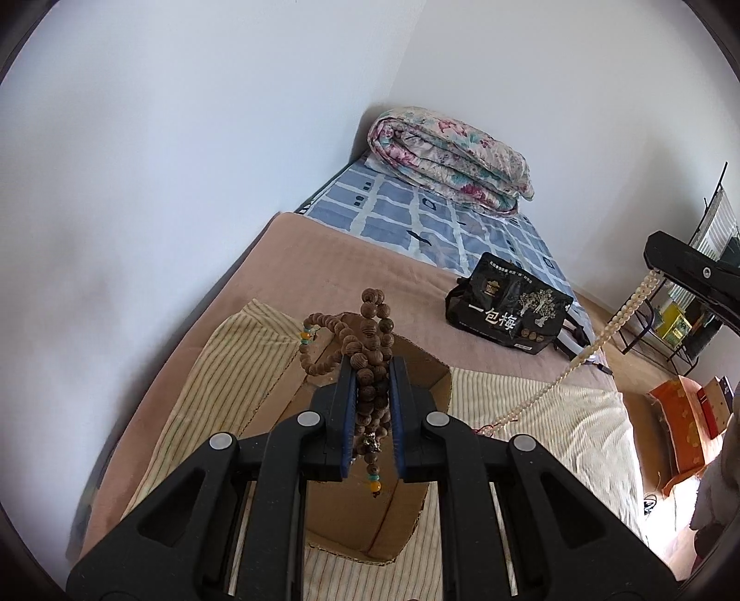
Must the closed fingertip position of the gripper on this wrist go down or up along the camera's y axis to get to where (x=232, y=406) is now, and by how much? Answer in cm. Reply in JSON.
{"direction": "down", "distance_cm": 9.4}

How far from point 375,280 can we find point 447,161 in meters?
0.76

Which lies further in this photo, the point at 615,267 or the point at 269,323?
the point at 615,267

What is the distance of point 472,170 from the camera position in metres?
1.03

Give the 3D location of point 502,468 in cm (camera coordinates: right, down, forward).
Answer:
(3.6, 4.9, 6.2)

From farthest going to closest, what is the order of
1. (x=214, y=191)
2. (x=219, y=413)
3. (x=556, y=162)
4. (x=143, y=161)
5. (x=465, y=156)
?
(x=556, y=162), (x=465, y=156), (x=214, y=191), (x=219, y=413), (x=143, y=161)

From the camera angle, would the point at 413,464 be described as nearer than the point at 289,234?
Yes

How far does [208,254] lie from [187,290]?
0.06 meters

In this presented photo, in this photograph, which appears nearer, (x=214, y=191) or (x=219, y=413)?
(x=219, y=413)

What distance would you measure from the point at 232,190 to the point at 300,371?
0.860ft

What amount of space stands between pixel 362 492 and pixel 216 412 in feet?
0.59

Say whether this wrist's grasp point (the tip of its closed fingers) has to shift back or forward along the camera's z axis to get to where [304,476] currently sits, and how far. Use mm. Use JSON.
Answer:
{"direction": "back", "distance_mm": 66}

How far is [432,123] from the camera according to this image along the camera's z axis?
3.068 feet

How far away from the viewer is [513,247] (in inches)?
38.74

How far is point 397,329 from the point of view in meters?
0.46

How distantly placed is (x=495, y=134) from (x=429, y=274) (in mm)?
1205

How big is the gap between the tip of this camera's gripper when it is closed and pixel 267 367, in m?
0.24

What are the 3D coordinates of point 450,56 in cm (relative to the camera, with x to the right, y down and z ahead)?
(41.0, -122.2, 105.9)

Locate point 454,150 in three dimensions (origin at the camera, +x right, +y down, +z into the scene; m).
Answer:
(0.323, -0.554, 0.985)

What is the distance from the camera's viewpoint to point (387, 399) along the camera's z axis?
0.368 ft

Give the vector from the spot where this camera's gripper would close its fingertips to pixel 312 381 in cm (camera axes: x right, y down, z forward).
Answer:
(-7.0, 7.1, 19.3)

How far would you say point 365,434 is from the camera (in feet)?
0.36

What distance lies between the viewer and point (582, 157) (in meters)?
1.22

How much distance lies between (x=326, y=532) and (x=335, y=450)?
0.24 metres

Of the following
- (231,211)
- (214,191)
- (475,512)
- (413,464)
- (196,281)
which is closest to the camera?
(475,512)

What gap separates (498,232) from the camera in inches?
40.91

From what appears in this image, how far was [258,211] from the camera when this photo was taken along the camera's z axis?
46.9 centimetres
